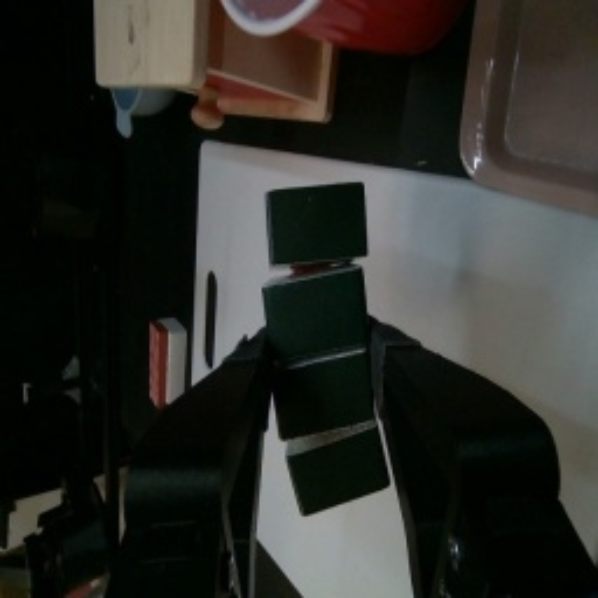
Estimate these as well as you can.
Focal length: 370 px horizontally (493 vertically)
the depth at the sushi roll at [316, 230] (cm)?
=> 13.0cm
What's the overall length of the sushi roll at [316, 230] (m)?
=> 0.035m
